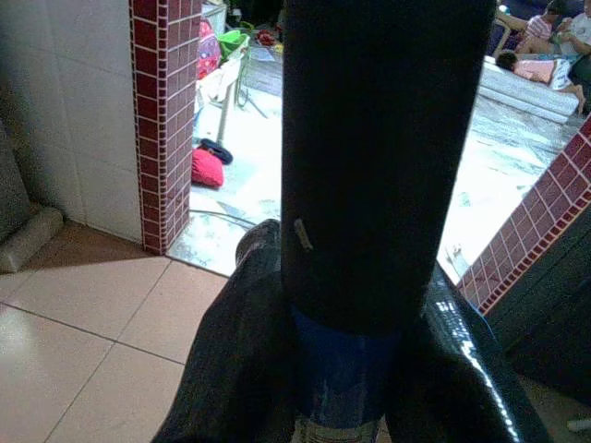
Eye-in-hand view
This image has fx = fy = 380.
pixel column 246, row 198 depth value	133.4 cm
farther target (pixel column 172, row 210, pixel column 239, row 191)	pixel column 239, row 191
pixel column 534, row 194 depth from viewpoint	90.2 cm
